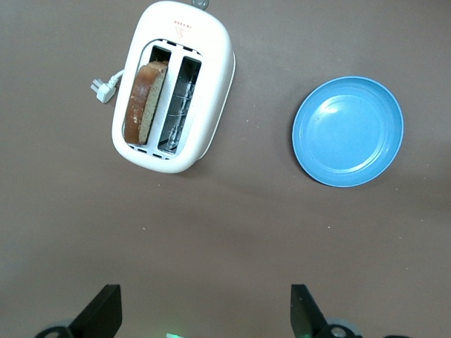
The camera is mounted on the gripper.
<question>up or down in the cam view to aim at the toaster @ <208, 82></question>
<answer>up</answer>
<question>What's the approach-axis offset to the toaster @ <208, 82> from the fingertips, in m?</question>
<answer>approximately 0.226 m</answer>
